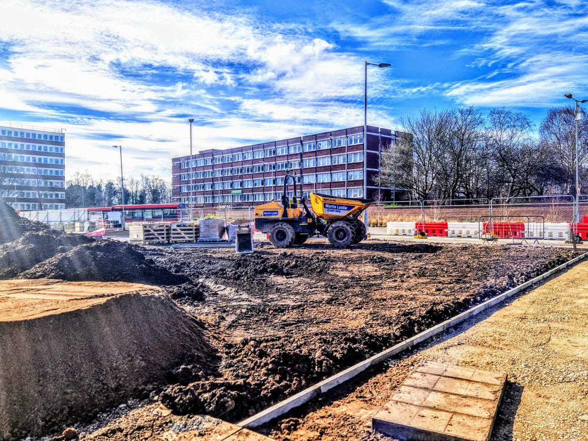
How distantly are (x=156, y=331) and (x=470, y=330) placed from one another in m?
4.52

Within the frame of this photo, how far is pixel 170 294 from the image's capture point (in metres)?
9.23

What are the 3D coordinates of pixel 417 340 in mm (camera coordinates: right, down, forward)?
(1679, 1631, 5988)

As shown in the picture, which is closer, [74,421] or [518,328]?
[74,421]

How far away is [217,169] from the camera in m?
79.4

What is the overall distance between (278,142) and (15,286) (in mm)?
64195

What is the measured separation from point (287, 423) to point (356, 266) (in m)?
9.82

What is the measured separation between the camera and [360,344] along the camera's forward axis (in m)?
5.72

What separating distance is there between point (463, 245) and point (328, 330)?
13.7m

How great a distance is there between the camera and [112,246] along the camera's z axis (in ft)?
42.2

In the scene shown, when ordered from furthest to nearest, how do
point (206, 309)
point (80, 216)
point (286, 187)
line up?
point (80, 216) > point (286, 187) > point (206, 309)

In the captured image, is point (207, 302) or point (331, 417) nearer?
point (331, 417)

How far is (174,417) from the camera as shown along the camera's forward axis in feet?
13.0

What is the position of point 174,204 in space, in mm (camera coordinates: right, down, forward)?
(-16877, -2281, 62250)

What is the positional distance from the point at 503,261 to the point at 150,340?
11.8m

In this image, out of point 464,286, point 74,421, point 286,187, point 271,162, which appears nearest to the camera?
point 74,421

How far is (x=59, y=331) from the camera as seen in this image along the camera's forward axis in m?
4.43

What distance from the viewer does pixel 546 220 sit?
29297 mm

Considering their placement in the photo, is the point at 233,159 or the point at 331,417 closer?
the point at 331,417

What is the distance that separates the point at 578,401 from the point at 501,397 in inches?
29.2

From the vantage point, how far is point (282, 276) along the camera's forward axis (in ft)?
39.3

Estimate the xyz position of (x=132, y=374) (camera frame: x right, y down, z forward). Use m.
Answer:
(-1.68, 1.60, 4.58)

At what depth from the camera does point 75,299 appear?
5.31 meters
